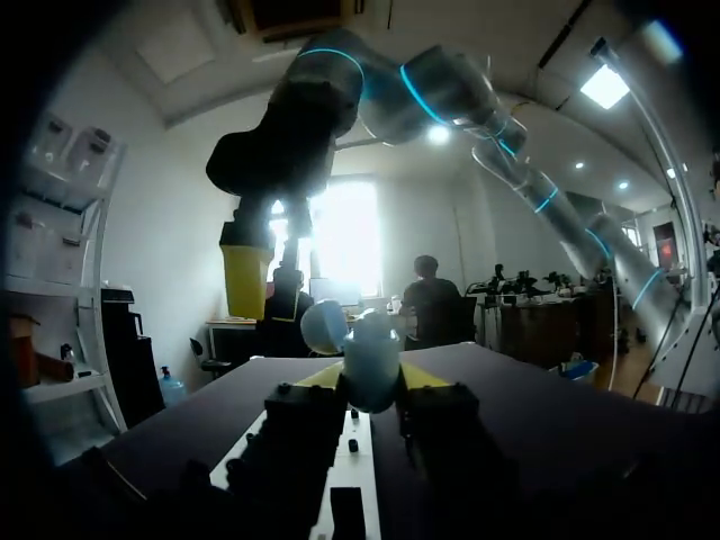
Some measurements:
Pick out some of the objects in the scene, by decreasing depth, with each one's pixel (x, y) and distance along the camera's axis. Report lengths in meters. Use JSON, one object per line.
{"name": "computer monitor", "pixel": [344, 293], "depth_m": 2.528}
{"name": "office chair", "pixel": [448, 322], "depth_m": 1.676}
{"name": "office chair", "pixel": [216, 368], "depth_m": 1.471}

